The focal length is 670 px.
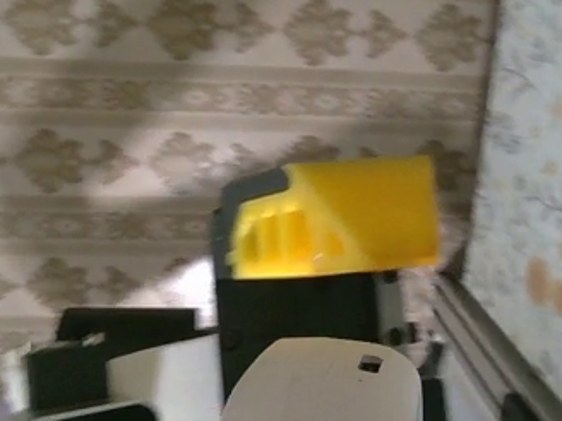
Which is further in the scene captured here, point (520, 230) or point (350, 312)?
point (520, 230)

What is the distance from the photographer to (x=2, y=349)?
29.83 inches

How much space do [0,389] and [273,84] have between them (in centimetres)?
46.8

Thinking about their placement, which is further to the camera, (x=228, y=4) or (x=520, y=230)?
(x=228, y=4)

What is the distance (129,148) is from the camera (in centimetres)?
69.8

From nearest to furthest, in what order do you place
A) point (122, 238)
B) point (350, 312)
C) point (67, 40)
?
point (350, 312)
point (67, 40)
point (122, 238)

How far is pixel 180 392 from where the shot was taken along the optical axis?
0.207 metres

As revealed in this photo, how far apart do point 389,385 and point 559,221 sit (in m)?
0.458

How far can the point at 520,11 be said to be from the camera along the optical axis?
0.569 metres

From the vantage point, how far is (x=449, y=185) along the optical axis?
0.744 m

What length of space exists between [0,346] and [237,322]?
2.115 feet

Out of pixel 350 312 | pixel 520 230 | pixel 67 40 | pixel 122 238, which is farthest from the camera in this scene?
pixel 122 238

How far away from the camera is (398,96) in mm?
707

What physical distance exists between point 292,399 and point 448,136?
2.201ft

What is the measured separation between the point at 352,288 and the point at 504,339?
1.462ft

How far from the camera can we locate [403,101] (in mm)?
710

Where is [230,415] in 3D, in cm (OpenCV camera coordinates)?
(-0.7, 2.7, 8.8)

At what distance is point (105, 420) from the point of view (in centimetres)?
17.8

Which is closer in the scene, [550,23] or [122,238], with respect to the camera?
[550,23]

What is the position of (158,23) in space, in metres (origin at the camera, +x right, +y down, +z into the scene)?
(-0.120, -0.184, 0.661)

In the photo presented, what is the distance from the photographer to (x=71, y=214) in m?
0.714

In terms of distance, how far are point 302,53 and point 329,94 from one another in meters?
0.051

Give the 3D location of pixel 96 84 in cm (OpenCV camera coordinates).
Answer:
(-18.4, -12.6, 67.4)
